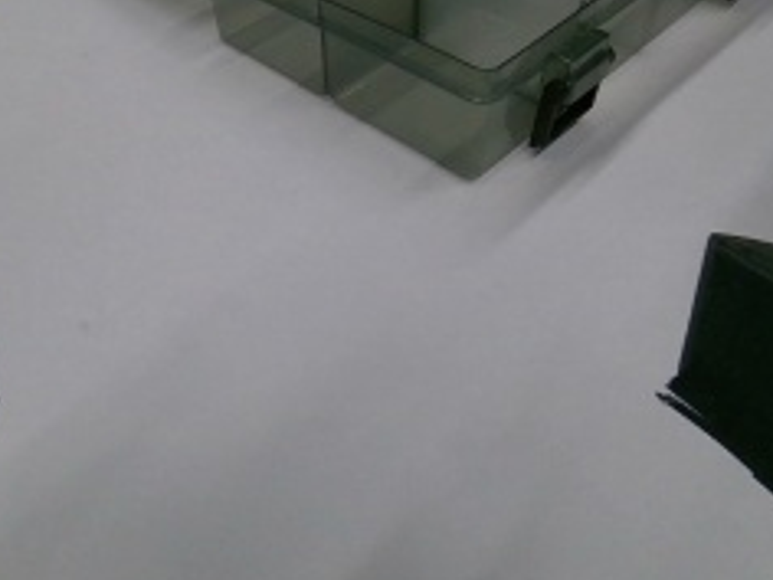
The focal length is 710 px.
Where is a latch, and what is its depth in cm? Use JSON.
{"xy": [581, 63], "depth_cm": 20.4}
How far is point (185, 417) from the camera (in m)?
0.176
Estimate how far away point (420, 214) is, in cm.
21.3
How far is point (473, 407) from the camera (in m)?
0.170
